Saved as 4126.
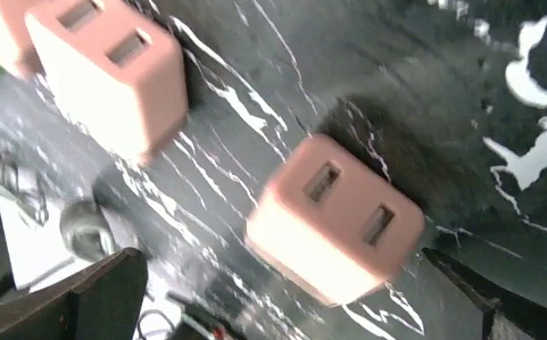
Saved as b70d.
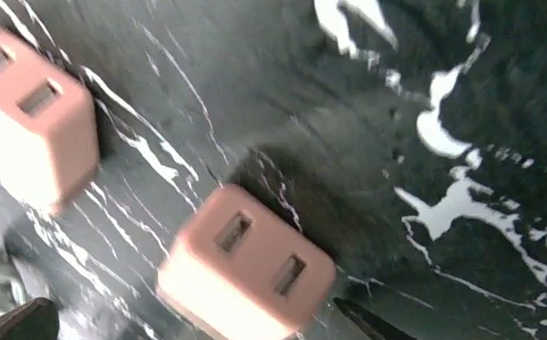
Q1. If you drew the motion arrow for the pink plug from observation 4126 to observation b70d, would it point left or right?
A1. left

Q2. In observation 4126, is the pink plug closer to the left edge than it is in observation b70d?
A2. no

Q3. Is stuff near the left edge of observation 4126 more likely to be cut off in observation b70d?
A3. yes

